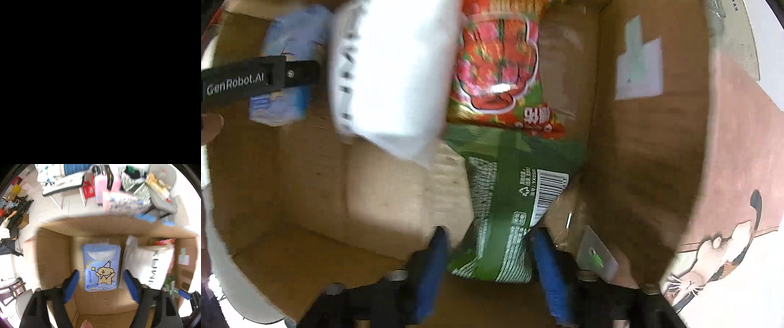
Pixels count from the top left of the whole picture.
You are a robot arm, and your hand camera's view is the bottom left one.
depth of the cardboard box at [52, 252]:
12 cm.
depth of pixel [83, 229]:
13 cm.
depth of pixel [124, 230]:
14 cm.
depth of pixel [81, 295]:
19 cm.
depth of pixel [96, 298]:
19 cm.
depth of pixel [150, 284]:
13 cm.
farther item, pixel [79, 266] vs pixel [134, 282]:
Pixel [79, 266].
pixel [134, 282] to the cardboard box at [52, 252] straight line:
14 cm.
